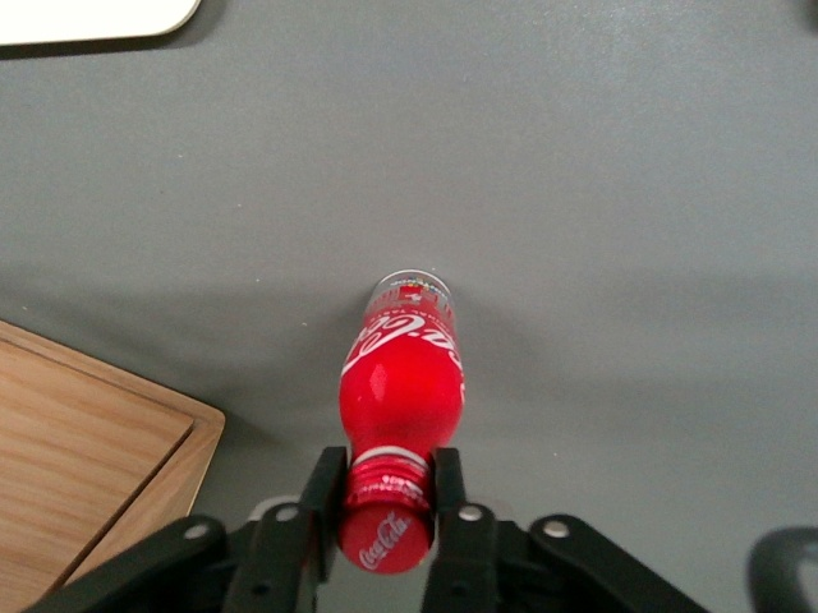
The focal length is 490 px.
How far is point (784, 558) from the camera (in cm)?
37.4
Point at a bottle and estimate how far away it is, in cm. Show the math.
Location: (401, 376)
Edge pixels: (343, 422), (458, 422)
Size in the image = 458 − 343 = 115 px
Physical size ≈ 4.2 cm
Distance = focal length × physical size / size in the image = 490 × 4.2 / 115 = 17.9 cm
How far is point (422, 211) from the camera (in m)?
0.287
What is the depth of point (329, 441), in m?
0.337
